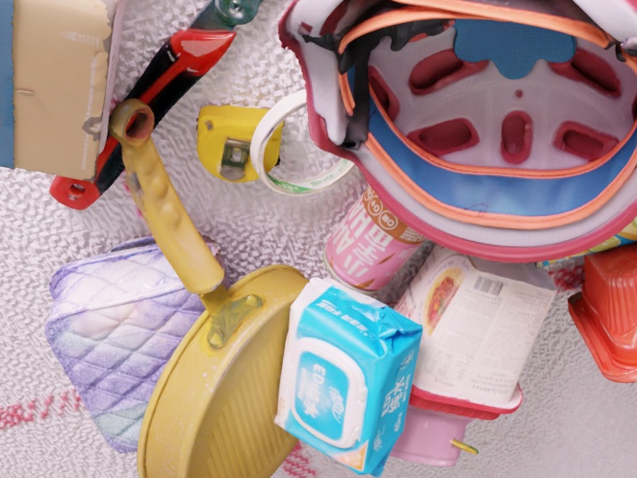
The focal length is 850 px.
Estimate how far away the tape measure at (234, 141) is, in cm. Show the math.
Edge pixels: (196, 143), (280, 143)
Actual size ≈ 5.8 cm
Size in the image = 280 - 196 = 84 px
Depth = focal length * actual size / size in the image = 850 * 5.8 / 84 = 58.7 cm
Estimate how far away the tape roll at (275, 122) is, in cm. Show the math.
Edge pixels: (269, 108), (323, 190)
Actual size ≈ 6.7 cm
Size in the image = sqrt((323 - 269)^2 + (190 - 108)^2) = 98 px
Depth = focal length * actual size / size in the image = 850 * 6.7 / 98 = 58.1 cm
